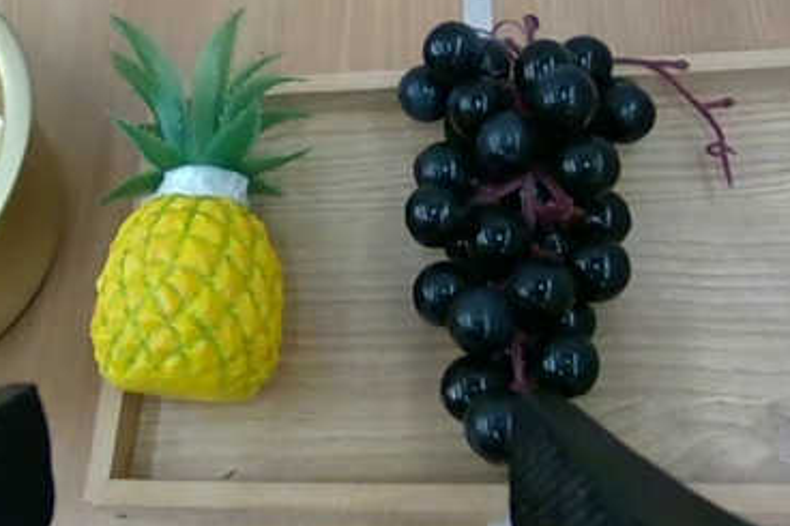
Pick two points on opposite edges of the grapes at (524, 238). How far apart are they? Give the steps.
Actual size ≈ 7.2 cm
Edges: (416, 244), (628, 233)
Size in pixels = √((628 − 416)² + (244 − 233)²) = 212 px
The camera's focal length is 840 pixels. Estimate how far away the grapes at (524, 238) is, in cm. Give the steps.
Depth = focal length × actual size / size in pixels = 840 × 7.2 / 212 = 28.5 cm
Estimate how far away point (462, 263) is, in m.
0.265
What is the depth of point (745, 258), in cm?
28.3
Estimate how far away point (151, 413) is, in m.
0.288
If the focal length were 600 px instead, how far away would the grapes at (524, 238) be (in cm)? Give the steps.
Depth = focal length × actual size / size in pixels = 600 × 7.2 / 212 = 20.4 cm
